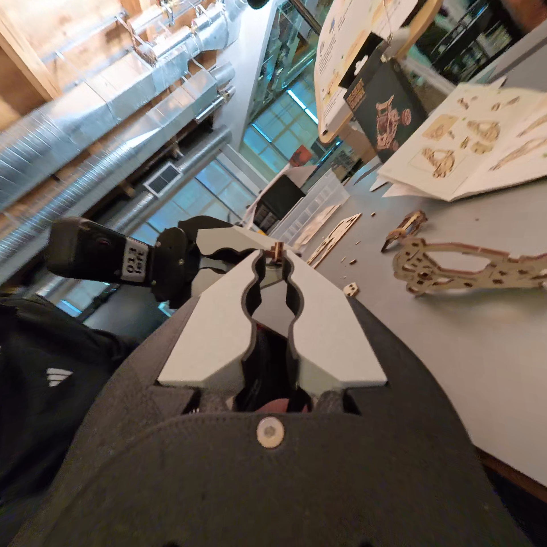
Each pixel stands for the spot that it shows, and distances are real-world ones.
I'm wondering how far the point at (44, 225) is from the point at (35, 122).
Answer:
1.2 m
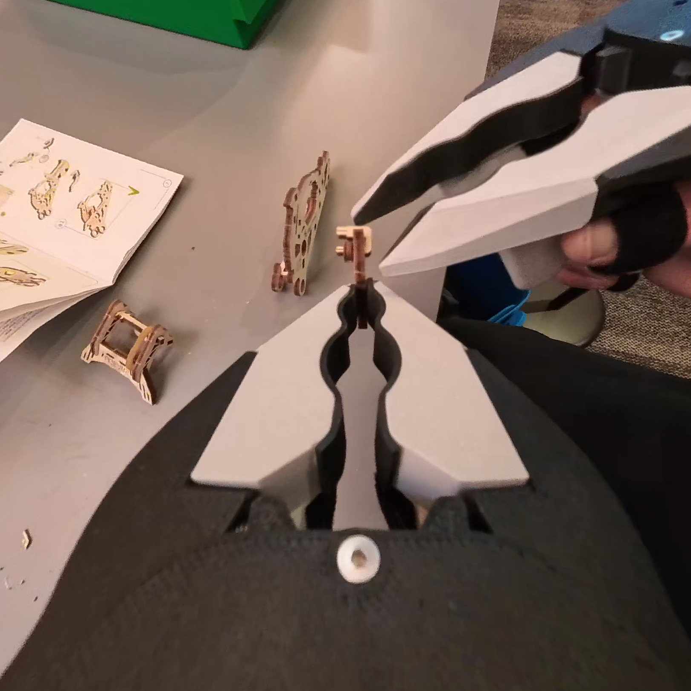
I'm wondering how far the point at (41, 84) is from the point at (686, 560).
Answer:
0.5 m
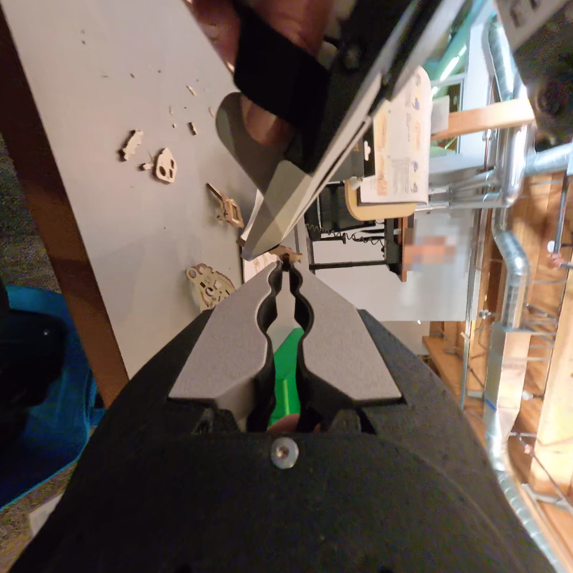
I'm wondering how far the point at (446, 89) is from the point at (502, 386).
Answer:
4.3 m
